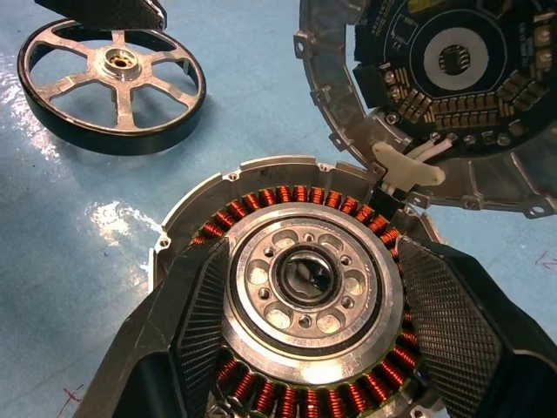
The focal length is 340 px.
lens-to-spoked rotor near (112, 82) distance:
16.4 centimetres
depth reading for the spot at pixel (171, 287):
7.4 centimetres
the spot at pixel (553, 201) ↔ the spot at pixel (47, 60) distance:
26.4 centimetres
depth at the spot at pixel (433, 338):
8.3 centimetres
the spot at pixel (47, 60) distance from viewpoint:
21.2 centimetres
camera range to the spot at pixel (436, 193):
11.4 centimetres
